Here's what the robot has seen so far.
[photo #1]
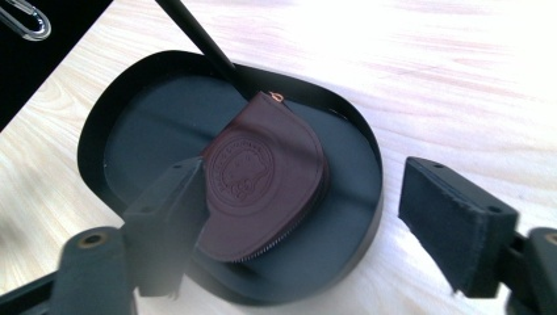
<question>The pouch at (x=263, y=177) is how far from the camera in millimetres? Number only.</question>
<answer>181</answer>
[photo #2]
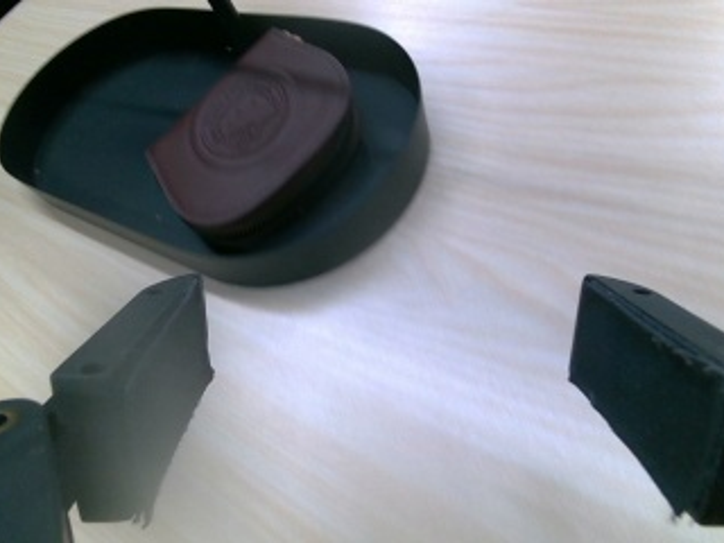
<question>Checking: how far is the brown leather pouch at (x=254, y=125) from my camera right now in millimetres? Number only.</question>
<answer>237</answer>
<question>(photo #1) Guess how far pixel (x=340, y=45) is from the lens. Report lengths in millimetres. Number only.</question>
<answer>247</answer>
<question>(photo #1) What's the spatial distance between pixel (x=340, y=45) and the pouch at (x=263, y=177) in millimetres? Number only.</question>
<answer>144</answer>
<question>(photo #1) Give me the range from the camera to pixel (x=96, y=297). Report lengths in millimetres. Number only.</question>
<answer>48</answer>
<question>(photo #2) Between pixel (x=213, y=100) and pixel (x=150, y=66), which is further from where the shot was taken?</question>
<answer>pixel (x=150, y=66)</answer>
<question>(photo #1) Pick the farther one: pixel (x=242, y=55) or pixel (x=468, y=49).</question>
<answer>pixel (x=242, y=55)</answer>
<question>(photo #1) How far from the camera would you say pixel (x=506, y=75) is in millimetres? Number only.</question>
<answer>186</answer>
